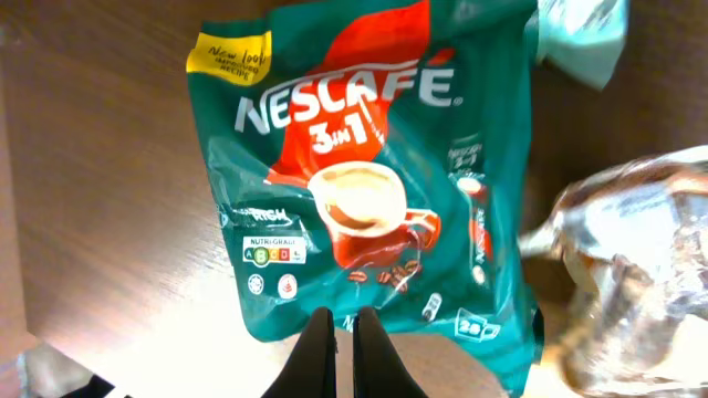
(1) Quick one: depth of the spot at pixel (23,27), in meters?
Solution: Around 0.342 m
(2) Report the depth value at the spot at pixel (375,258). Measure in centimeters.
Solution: Around 20.6 cm
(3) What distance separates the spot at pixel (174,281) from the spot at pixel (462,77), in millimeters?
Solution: Around 328 mm
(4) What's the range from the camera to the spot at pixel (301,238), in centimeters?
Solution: Around 21.6 cm
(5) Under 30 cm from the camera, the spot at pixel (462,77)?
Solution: Yes
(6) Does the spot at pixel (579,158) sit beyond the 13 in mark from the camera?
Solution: No
